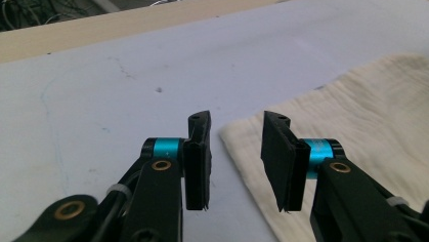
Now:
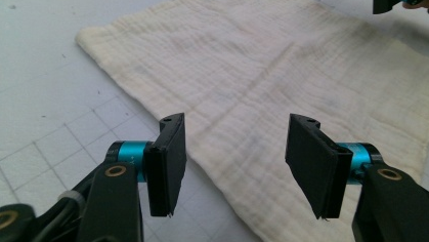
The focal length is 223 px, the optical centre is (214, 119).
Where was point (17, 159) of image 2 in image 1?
out of view
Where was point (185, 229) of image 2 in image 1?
out of view
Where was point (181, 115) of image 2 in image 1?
on the gripper
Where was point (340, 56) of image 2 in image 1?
out of view
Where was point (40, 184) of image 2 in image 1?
out of view
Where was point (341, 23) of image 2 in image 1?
out of view
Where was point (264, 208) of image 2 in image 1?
out of view
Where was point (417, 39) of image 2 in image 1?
out of view
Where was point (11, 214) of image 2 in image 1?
on the gripper
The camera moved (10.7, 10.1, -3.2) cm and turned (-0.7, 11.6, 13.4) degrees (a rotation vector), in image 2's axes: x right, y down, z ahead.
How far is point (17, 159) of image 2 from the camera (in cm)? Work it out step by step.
Same point in image 1: out of view, so can't triangulate
Estimated depth ≈ 13.1 cm
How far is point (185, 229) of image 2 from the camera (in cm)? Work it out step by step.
Same point in image 1: out of view, so can't triangulate
Estimated depth ≈ 11.9 cm
